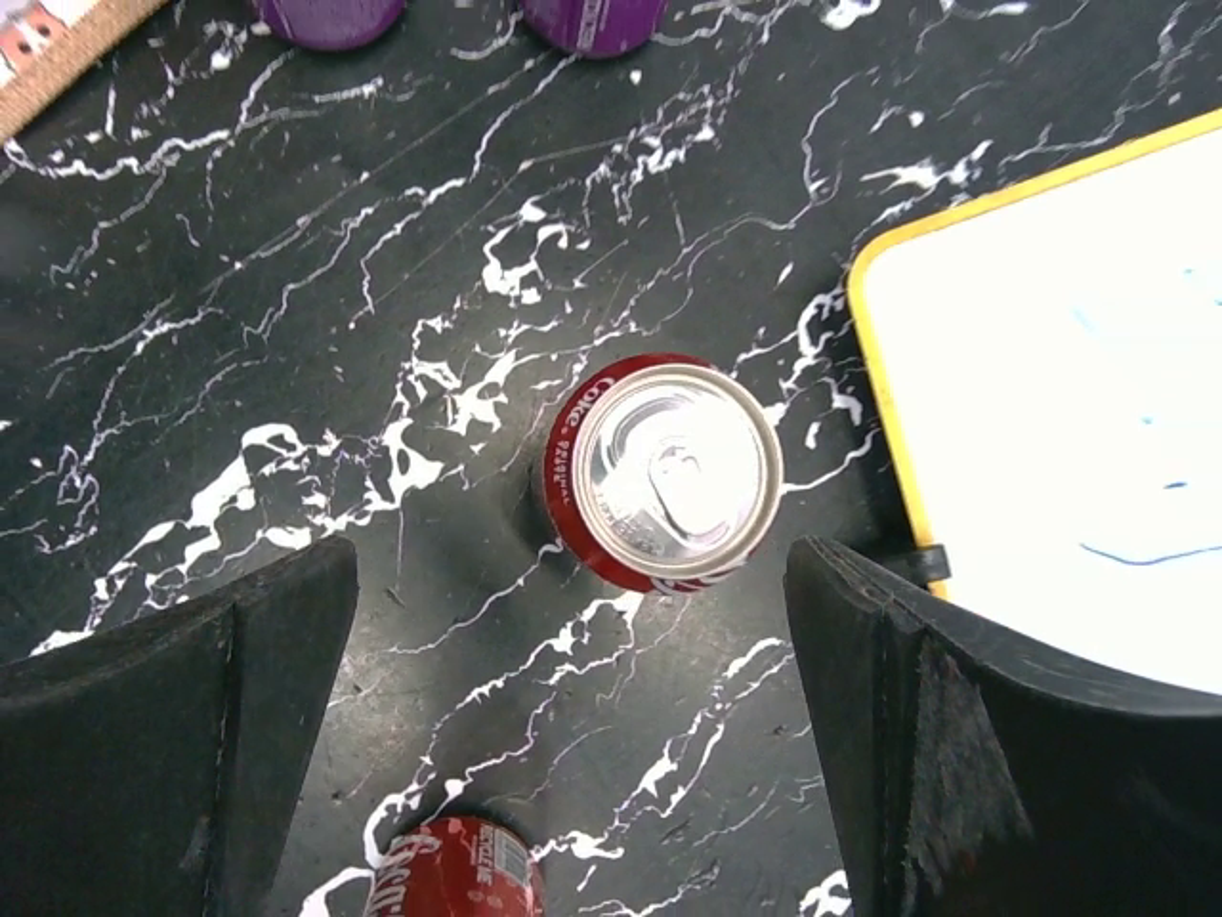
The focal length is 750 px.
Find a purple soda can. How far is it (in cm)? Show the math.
Pixel: (608, 29)
Edges: (533, 28), (655, 28)
Span in pixels = 655 - 533 = 122 px
True span: about 4.9 cm
Depth = focal length * true span / span in pixels = 750 * 4.9 / 122 = 30.1 cm
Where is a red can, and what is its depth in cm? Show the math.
Pixel: (659, 469)
Edges: (567, 400), (755, 547)
Span in pixels = sqrt((755 - 567)^2 + (547 - 400)^2) = 239 px
True span: about 6.1 cm
Depth = focal length * true span / span in pixels = 750 * 6.1 / 239 = 19.1 cm
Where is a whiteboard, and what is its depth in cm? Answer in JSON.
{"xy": [1041, 319], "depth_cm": 26.5}
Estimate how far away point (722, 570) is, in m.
0.188
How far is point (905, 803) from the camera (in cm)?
9.6
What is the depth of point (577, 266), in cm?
30.3
